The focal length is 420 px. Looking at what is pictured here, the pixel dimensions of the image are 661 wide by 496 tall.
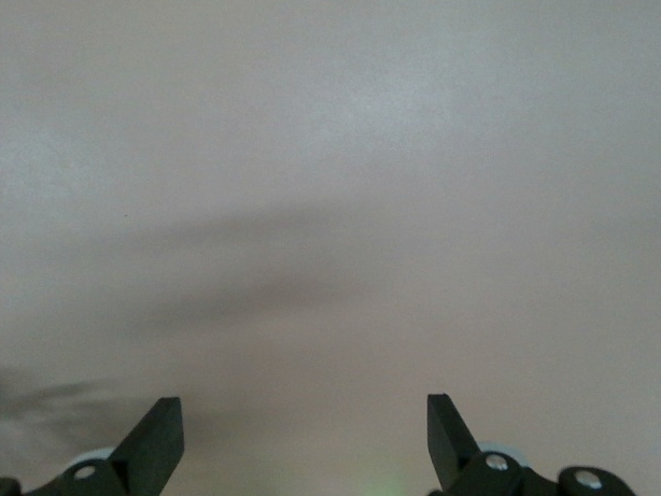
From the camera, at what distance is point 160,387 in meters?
0.61

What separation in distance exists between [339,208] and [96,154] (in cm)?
32.3

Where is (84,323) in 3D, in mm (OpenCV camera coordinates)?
(-347, 106, 586)

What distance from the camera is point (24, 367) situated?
60.0 centimetres

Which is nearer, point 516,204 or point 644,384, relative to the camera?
point 516,204

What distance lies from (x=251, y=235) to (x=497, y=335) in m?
0.38

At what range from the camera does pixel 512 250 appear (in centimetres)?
56.6

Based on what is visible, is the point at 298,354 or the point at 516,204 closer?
the point at 516,204

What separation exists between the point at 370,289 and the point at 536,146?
0.29m

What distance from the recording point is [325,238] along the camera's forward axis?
0.56 m

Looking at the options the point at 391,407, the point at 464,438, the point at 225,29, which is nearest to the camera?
the point at 464,438

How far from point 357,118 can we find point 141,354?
17.55 inches

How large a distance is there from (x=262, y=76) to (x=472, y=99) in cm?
26.6

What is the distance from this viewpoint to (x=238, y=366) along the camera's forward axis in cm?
60.1

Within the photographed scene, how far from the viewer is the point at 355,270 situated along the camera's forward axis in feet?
1.87

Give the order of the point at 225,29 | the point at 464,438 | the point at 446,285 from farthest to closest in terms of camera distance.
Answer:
the point at 446,285, the point at 225,29, the point at 464,438

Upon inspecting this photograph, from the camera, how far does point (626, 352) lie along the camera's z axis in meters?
0.60

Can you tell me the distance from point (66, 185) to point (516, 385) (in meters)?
0.69

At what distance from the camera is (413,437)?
626 mm

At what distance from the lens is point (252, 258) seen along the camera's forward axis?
567 mm

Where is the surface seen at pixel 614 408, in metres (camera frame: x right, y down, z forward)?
(0.428, 0.242, 0.618)

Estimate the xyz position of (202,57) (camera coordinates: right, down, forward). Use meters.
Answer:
(-0.157, -0.235, 0.513)

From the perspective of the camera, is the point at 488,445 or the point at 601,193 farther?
the point at 488,445
